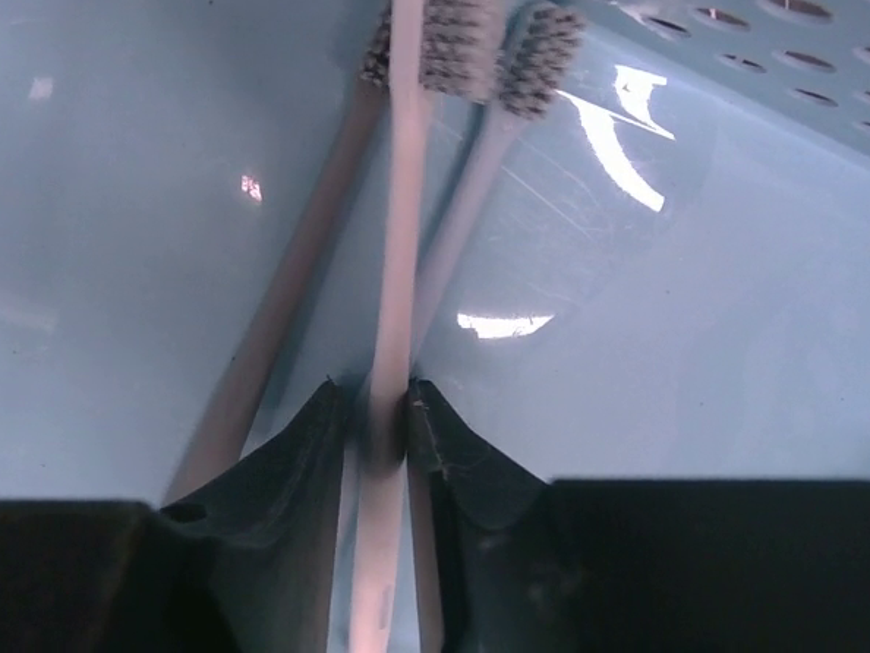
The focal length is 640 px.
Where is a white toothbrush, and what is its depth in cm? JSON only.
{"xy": [544, 41], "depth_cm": 11.6}
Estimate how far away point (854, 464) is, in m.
0.166
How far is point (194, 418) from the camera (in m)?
0.152
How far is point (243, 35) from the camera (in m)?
0.119
